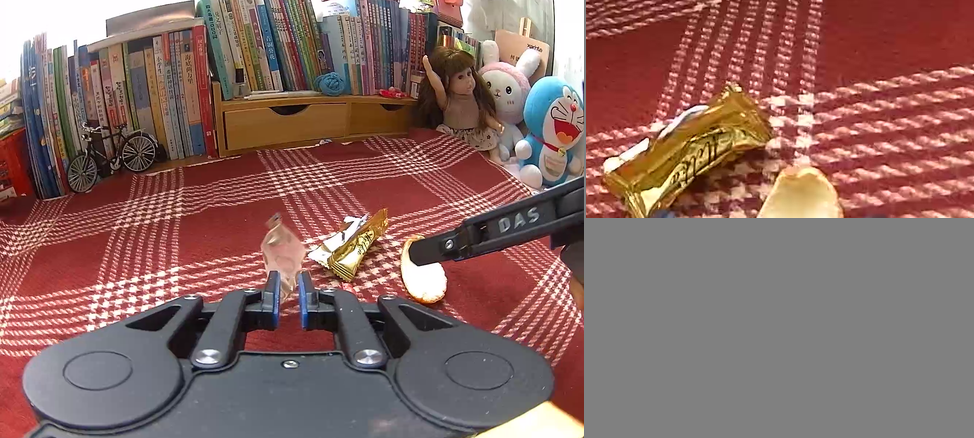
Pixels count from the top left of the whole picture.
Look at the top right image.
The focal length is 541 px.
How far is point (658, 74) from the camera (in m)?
0.30
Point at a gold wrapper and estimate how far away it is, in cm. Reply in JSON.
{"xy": [688, 163], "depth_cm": 22.1}
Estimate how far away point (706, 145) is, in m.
0.22
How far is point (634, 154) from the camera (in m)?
0.22
